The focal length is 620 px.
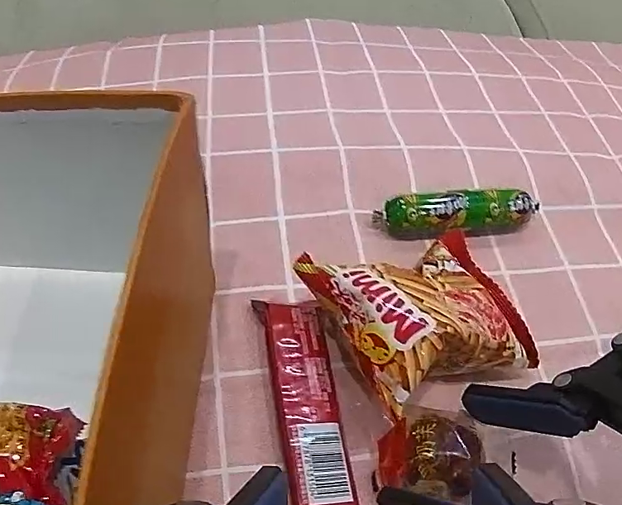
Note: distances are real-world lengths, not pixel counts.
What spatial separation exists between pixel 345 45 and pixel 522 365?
287 mm

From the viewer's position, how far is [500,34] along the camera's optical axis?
1.677 feet

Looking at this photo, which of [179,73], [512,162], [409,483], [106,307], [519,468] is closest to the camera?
[409,483]

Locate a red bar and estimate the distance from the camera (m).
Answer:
[316,432], 0.239 m

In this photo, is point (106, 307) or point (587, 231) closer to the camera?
point (106, 307)

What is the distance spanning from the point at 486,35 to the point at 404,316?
1.172 ft

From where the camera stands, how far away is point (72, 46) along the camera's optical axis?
45.1cm

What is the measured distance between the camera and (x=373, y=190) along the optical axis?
0.34 m

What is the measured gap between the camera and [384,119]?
38.8cm

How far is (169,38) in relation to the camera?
1.458 ft

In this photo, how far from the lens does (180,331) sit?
0.22 meters

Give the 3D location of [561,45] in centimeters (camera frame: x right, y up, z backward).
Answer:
(21.5, 19.1, -49.6)

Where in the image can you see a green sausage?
[457, 213]

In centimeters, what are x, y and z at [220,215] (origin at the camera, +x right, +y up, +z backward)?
(-4.9, 2.0, -33.0)

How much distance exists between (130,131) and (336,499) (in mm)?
161

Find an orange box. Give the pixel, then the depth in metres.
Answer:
(150, 309), 0.179 metres

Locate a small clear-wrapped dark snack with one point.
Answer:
[437, 454]

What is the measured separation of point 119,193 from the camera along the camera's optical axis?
0.831 ft

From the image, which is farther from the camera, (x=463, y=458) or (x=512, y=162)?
(x=512, y=162)

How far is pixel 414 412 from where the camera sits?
0.23m

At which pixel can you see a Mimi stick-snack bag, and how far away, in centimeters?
(423, 329), 23.5 centimeters

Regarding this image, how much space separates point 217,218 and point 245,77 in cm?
13.2
